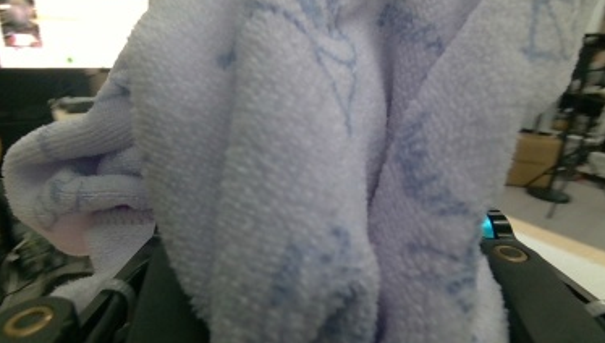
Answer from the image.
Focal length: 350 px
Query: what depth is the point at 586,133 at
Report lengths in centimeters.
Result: About 273.8 cm from the camera.
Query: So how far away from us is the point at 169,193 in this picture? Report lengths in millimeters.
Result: The depth is 64 mm.
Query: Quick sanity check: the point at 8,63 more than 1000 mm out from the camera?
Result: yes
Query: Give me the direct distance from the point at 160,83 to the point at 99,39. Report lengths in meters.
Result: It's about 2.475 m.
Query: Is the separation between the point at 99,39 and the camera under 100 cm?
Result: no
